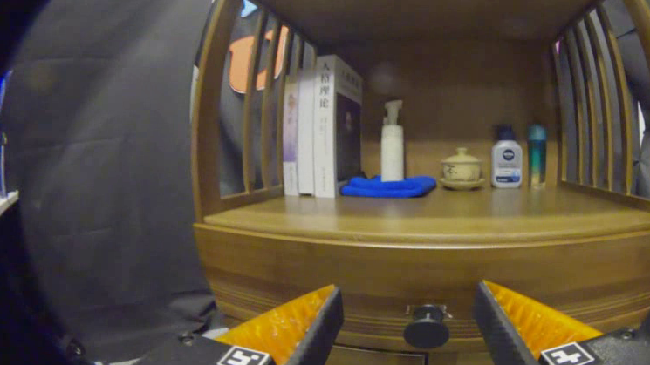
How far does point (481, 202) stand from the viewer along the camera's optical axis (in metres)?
0.344

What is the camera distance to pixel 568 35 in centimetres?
29.4

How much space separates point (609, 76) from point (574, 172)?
23.0cm

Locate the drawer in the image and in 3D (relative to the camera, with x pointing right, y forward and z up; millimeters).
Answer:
(427,287), at (82, 213, -104)

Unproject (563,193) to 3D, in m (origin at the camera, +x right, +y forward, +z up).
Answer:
(0.383, 0.338, -0.025)

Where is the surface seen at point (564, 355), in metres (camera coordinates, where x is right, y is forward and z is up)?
(0.068, 0.047, -0.067)

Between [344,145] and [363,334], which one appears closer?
[363,334]

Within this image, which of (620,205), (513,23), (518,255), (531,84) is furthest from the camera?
(531,84)

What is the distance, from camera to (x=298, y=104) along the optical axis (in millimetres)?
459

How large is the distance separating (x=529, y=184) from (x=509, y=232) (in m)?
0.356

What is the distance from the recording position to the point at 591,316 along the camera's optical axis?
0.150 m

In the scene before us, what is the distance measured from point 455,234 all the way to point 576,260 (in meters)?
0.118

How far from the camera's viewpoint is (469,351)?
0.202 meters

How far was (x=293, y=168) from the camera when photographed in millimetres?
480

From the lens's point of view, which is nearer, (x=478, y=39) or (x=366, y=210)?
(x=366, y=210)

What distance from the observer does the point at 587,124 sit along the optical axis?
0.308m

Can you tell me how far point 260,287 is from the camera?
0.930 feet

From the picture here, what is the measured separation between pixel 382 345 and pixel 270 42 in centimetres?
52.1
